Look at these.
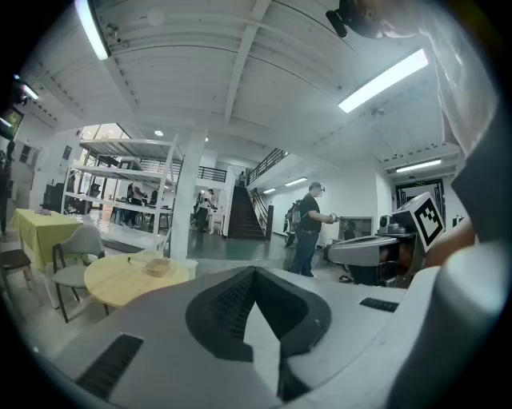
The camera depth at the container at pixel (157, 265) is 1.8 feet.
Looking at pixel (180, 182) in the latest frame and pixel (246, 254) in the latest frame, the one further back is pixel (246, 254) in the latest frame.
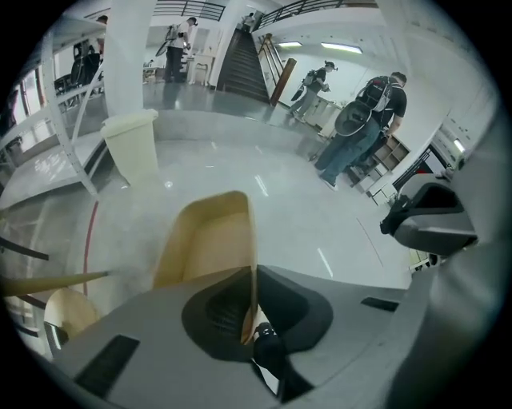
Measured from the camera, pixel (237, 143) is 4.2 feet away.
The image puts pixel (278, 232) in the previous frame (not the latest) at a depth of 19.3 feet.
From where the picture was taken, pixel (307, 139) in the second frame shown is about 5.2 feet away.
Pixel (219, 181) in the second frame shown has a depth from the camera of 2.8 feet.
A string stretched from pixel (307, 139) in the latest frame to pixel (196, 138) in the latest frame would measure 4.9 feet.
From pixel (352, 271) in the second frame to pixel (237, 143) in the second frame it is 5.7 feet.
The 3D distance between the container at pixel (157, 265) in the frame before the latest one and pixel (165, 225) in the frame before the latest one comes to 14.0 feet.
